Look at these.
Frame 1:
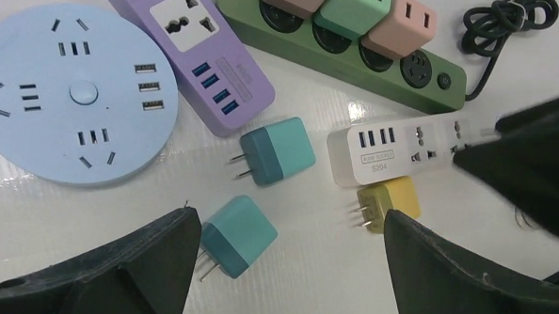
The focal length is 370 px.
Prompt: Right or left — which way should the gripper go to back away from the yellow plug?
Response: Left

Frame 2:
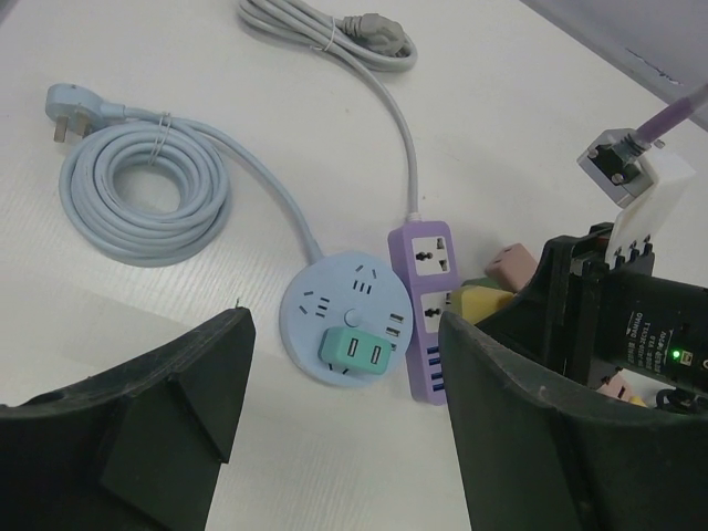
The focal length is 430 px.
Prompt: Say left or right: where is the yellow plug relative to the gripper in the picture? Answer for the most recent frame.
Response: Right

